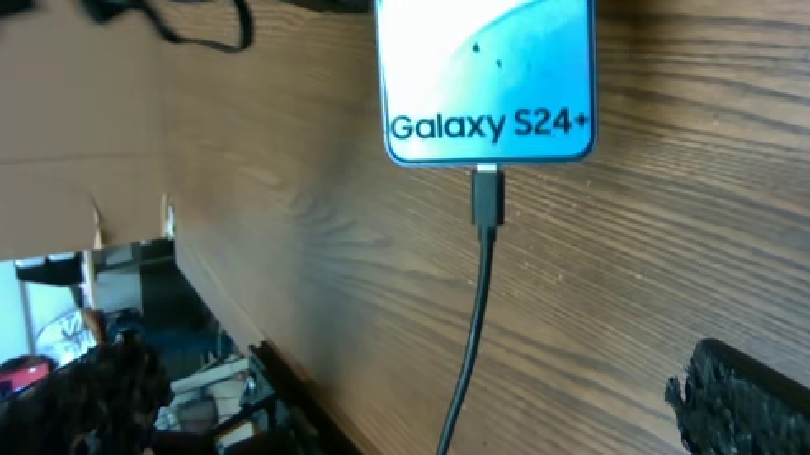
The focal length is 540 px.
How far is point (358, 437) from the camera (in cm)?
45.1
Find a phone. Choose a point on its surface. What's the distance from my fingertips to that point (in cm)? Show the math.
Where the fingertips would meet: pixel (429, 365), depth ≈ 9.5 cm
Phone: pixel (485, 4), depth ≈ 17.7 cm
Ahead = object depth - fingertip depth = 17.7 - 9.5 = 8.2 cm
Right of the fingertips ≈ 1.9 cm
Down from the fingertips ≈ -9.0 cm
Straight-line distance = sqrt(ahead^2 + right^2 + down^2) = sqrt(8.2^2 + 1.9^2 + (-9.0)^2) = 12.3 cm
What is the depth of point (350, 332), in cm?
43.9
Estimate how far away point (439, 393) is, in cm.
35.1
